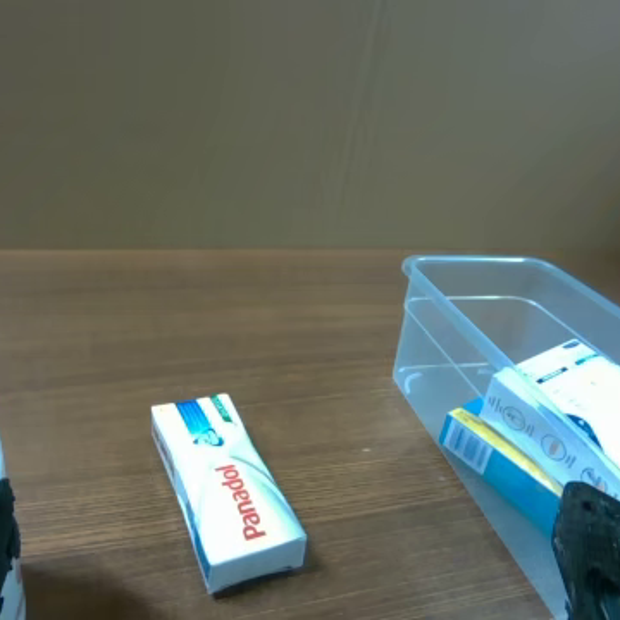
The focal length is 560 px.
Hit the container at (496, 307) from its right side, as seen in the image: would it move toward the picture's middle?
Yes.
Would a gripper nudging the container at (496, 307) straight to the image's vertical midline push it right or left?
Left.
